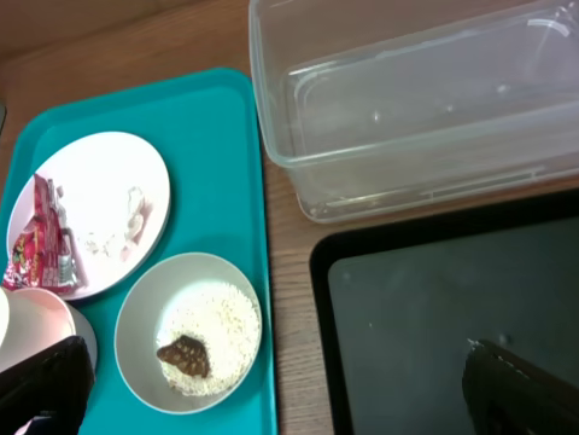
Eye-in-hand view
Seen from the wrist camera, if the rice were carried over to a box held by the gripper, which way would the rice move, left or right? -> right
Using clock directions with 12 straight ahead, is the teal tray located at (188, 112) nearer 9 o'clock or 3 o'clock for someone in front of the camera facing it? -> 3 o'clock
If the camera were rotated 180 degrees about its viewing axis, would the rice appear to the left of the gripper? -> no
